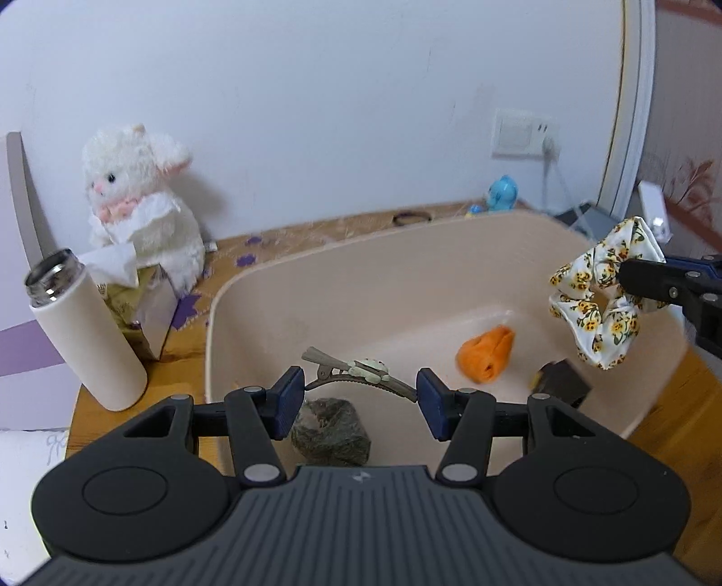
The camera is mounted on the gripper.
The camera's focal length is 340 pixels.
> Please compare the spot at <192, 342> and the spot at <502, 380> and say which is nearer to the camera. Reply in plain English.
Looks like the spot at <502, 380>.
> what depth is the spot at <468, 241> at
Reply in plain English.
The camera is 28.7 centimeters from the spot at <468, 241>.
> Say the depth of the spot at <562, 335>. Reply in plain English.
28.8 centimeters from the camera.
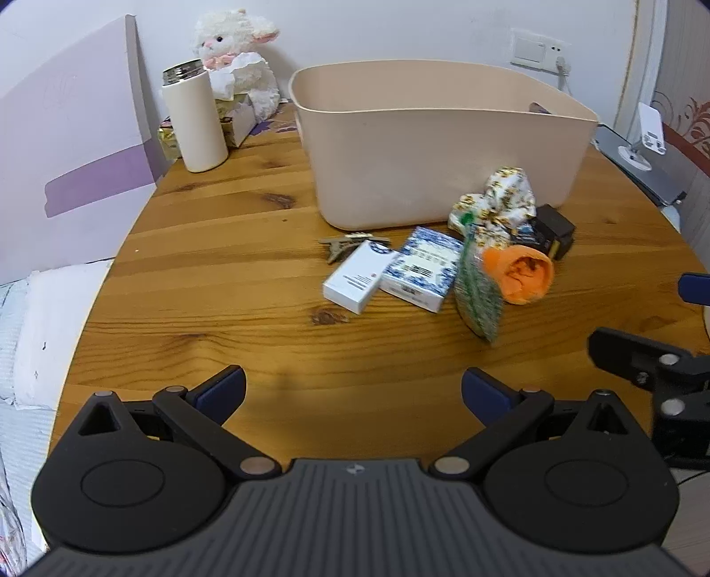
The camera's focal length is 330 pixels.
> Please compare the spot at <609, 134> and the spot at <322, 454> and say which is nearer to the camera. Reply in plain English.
Looks like the spot at <322, 454>.
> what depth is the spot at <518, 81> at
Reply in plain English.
The camera is 33.9 centimeters from the spot at <518, 81>.
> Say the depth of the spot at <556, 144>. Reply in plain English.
23.6 centimeters from the camera.
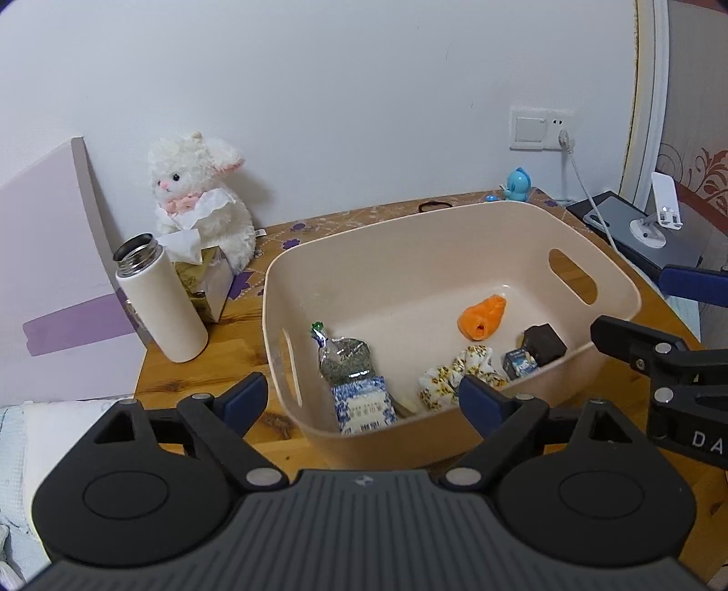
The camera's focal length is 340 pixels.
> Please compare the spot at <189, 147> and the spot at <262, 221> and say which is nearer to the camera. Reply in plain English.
Looks like the spot at <189, 147>.
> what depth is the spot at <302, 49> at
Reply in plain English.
The camera is 41.9 centimeters from the spot at <302, 49>.
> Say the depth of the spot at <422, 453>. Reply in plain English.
21.0 centimeters from the camera.
